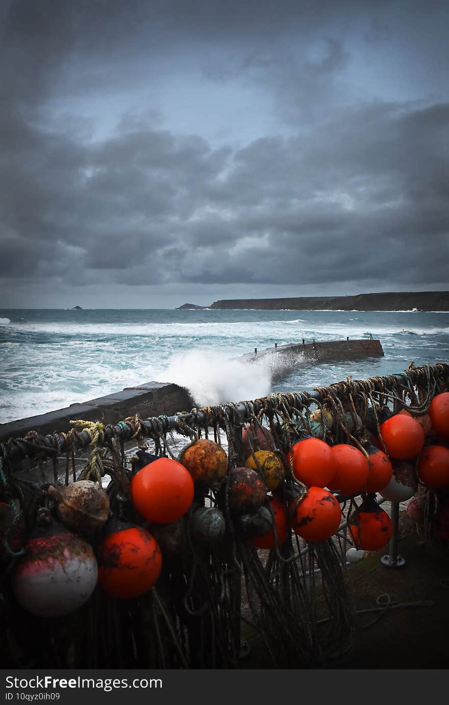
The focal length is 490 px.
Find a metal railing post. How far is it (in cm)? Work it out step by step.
Location: (393, 541)
Endpoints: (393, 568), (395, 502)
Size in the image = sqrt((395 - 393)^2 + (568 - 502)^2) = 66 px
Physical size: about 46.0 cm
Depth = focal length * physical size / size in the image = 490 * 46.0 / 66 = 341.5 cm
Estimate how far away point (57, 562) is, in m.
1.67
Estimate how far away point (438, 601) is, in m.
3.06
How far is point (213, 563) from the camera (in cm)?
228.3
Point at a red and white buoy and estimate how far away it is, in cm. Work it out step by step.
Location: (53, 570)
Endpoints: (47, 510), (49, 616)
Size in the image = sqrt((49 - 47)^2 + (616 - 510)^2) = 106 px
Physical size: about 35.6 cm
Depth = focal length * physical size / size in the image = 490 * 35.6 / 106 = 164.6 cm
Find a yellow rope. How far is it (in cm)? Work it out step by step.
Location: (95, 449)
Endpoints: (88, 421), (99, 484)
Size in the image = sqrt((99 - 88)^2 + (484 - 421)^2) = 64 px
Physical size: about 27.0 cm
Depth = focal length * physical size / size in the image = 490 * 27.0 / 64 = 206.7 cm
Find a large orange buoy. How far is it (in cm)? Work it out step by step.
Location: (128, 561)
Endpoints: (124, 598), (132, 524)
Size in the image = sqrt((132 - 124)^2 + (598 - 524)^2) = 74 px
Physical size: about 27.3 cm
Depth = focal length * physical size / size in the image = 490 * 27.3 / 74 = 180.8 cm
